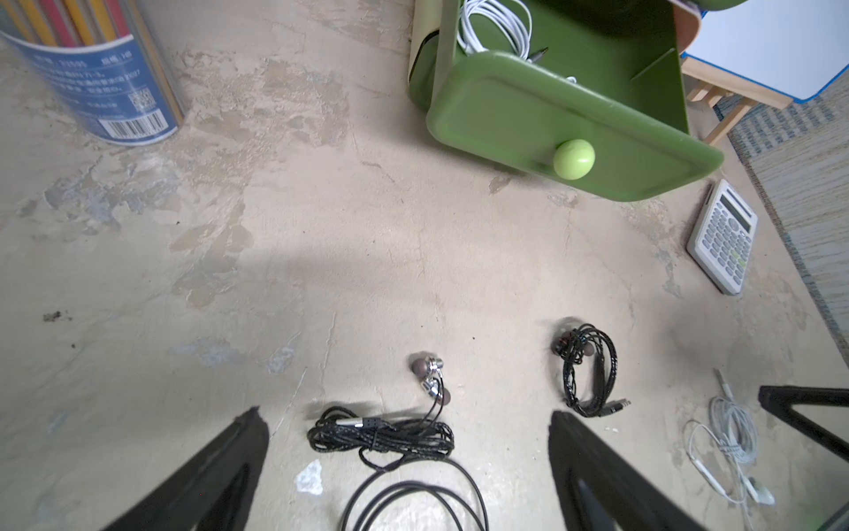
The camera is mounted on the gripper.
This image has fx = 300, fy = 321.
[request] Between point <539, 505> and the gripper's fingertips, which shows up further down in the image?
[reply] Point <539, 505>.
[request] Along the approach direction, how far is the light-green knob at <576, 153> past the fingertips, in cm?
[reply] Roughly 13.0 centimeters.
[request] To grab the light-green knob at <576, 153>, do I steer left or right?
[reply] Right.
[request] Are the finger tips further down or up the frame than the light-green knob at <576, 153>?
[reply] Down.
